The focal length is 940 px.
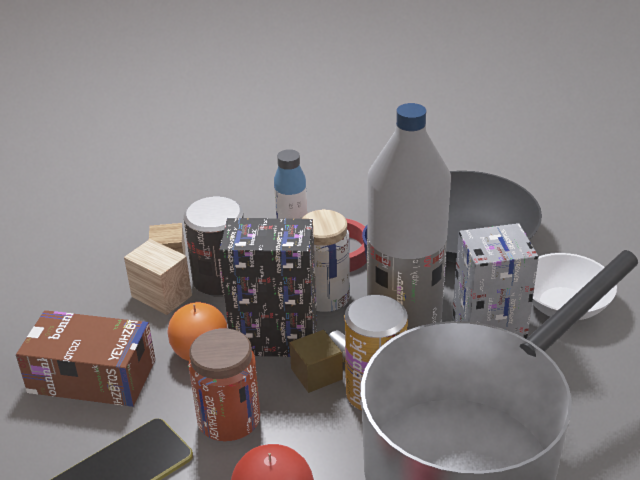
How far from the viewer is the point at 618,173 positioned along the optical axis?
1.410 m

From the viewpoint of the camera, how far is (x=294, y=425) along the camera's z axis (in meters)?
1.027

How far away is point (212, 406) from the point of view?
97.4 cm

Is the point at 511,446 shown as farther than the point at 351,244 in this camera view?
No

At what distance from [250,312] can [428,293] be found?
8.01 inches

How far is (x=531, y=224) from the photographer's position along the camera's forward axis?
49.40 inches

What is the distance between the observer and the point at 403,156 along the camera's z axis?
95.5 centimetres

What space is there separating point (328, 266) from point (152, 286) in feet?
0.731

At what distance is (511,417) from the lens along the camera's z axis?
1.023 m

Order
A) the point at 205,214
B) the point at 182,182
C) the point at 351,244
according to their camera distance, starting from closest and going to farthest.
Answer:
the point at 205,214
the point at 351,244
the point at 182,182

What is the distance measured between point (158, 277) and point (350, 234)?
287 mm

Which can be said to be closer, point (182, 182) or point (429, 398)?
point (429, 398)

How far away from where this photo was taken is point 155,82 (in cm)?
168.9

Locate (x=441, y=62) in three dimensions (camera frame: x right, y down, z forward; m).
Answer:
(0.222, -0.325, 1.721)

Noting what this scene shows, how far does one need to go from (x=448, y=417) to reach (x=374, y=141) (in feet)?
1.954

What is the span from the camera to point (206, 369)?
94.8cm

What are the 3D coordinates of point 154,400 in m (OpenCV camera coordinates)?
(-0.187, 0.181, 1.063)
